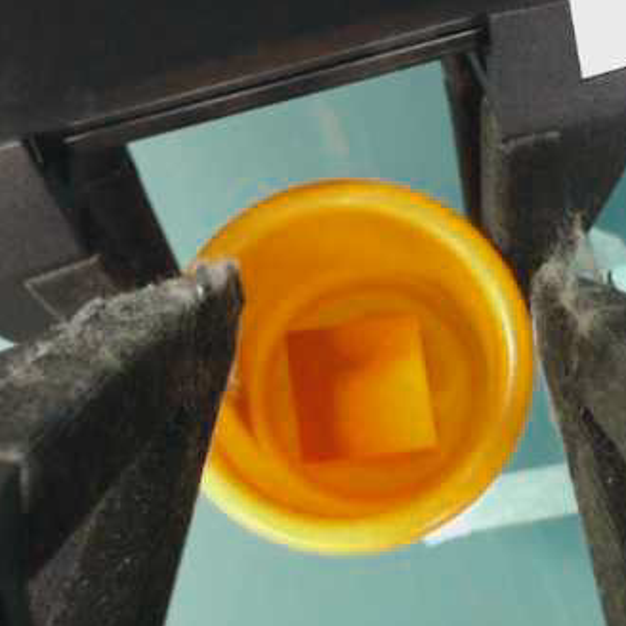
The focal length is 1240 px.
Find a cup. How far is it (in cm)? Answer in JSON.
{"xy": [499, 354], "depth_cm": 17.9}
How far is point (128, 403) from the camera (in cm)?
12.1
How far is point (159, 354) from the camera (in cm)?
13.1
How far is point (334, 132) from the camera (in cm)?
32.7
